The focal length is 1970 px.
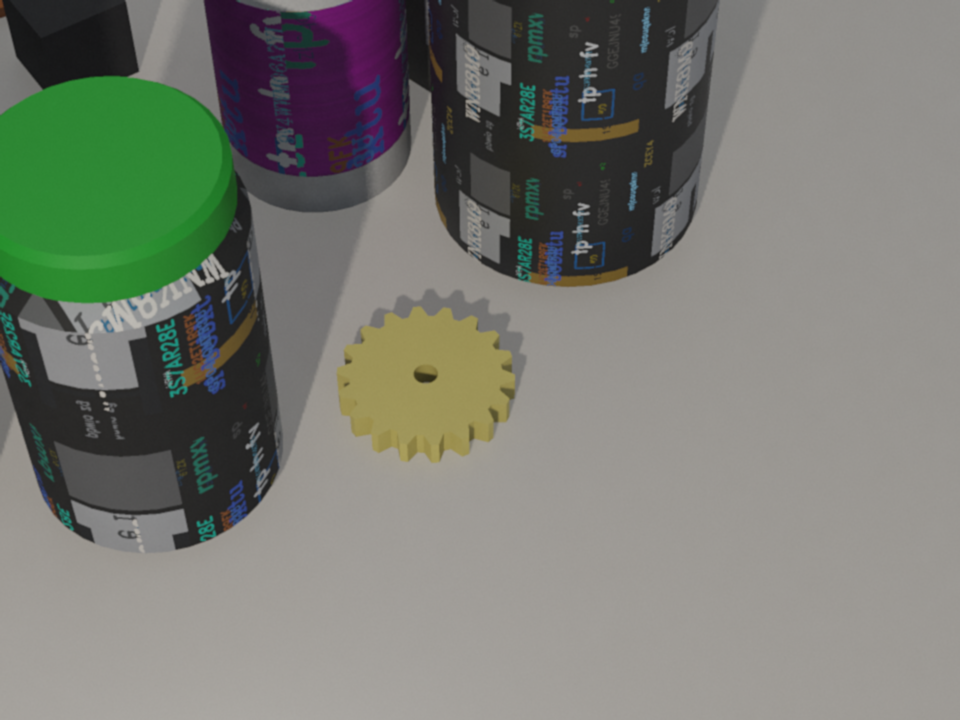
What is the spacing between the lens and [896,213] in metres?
0.577

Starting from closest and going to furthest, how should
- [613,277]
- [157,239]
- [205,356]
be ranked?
[157,239]
[205,356]
[613,277]

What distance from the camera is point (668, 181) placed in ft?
1.753

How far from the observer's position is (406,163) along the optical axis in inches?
23.26

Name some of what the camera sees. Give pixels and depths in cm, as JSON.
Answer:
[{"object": "gear", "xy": [436, 406], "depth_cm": 52.4}]

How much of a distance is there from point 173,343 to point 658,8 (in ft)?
0.473

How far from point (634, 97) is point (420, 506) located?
11.9 centimetres

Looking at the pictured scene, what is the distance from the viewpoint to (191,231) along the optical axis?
1.392 ft

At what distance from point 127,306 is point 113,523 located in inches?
3.11

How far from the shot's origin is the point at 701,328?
550mm

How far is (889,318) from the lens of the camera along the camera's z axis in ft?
1.812

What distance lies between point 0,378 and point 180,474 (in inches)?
3.60

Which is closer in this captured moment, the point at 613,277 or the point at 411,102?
the point at 613,277

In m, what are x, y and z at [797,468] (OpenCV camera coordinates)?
(0.084, 0.029, 0.520)

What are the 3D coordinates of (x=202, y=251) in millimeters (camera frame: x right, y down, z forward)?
(-61, -24, 431)

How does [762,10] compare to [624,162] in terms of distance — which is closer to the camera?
[624,162]

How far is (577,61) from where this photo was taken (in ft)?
1.597

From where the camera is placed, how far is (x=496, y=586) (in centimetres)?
49.7
